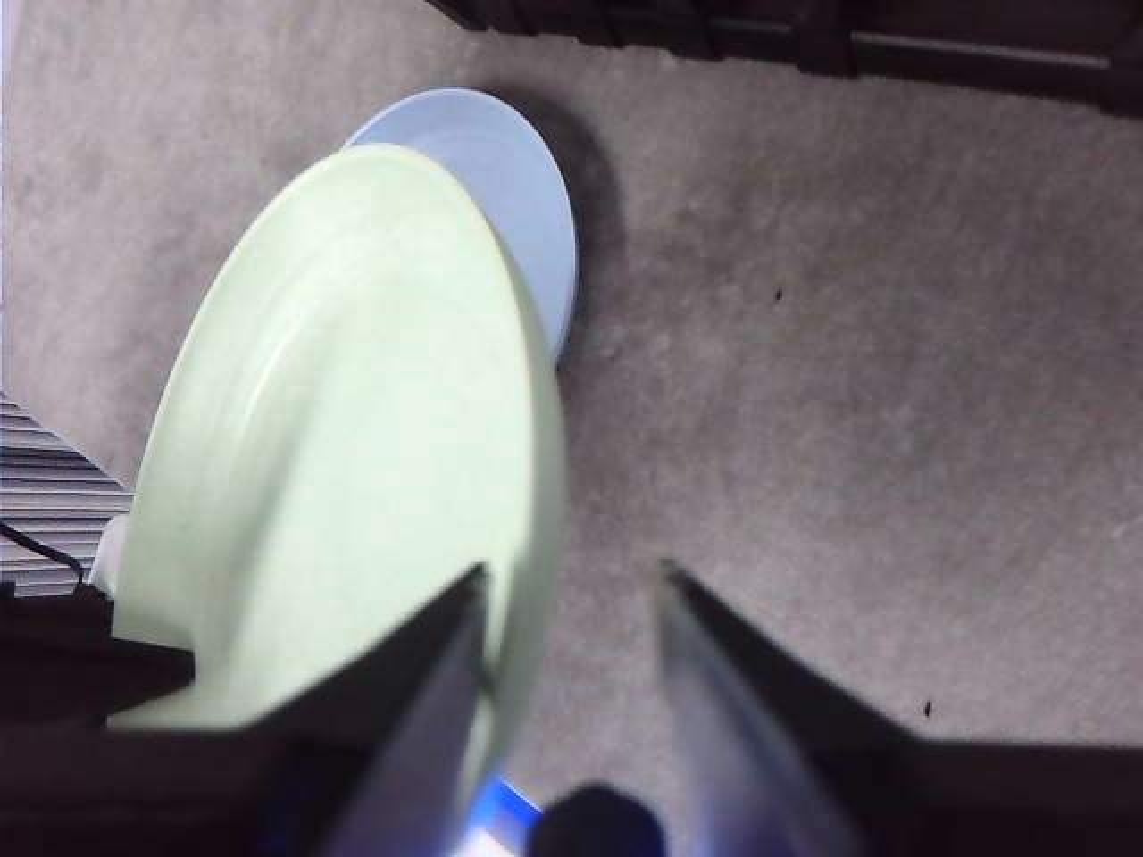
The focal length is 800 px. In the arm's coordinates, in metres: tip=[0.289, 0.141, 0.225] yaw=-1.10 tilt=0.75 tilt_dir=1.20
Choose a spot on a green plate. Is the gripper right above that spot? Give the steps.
Green plate: pixel (354, 445)
Going straight down, the gripper lands at: (883, 588)
Error right in the picture ≈ -0.100 m
Error up in the picture ≈ 0.039 m
Picture right, in the arm's axes = (cos(yaw), sin(yaw)) = (cos(-1.10), sin(-1.10)) = (0.454, -0.891)
Picture up, in the arm's axes = (-sin(yaw), cos(yaw)) = (0.891, 0.454)
Move = error right × picture right + error up × picture up = -0.100 × (0.454, -0.891) + 0.039 × (0.891, 0.454) = (-0.011, 0.107) m
Goal = tip + move = (0.289, 0.141) + (-0.011, 0.107) = (0.278, 0.248) m
Length of the move = √((-0.011)² + 0.107²) = 0.108 m
Lined up (within 0.02 m)? 0.108 ≥ 0.02, so no
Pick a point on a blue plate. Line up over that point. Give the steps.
Blue plate: pixel (467, 129)
Going straight down, the gripper lands at: (883, 588)
Error right in the picture ≈ -0.187 m
Error up in the picture ≈ 0.225 m
Picture right, in the arm's axes = (cos(yaw), sin(yaw)) = (cos(-1.10), sin(-1.10)) = (0.454, -0.891)
Picture up, in the arm's axes = (-sin(yaw), cos(yaw)) = (0.891, 0.454)
Move = error right × picture right + error up × picture up = -0.187 × (0.454, -0.891) + 0.225 × (0.891, 0.454) = (0.116, 0.269) m
Goal = tip + move = (0.289, 0.141) + (0.116, 0.269) = (0.405, 0.410) m
Length of the move = √(0.116² + 0.269²) = 0.293 m
Already lined up (within 0.02 m)? 0.293 ≥ 0.02, so no
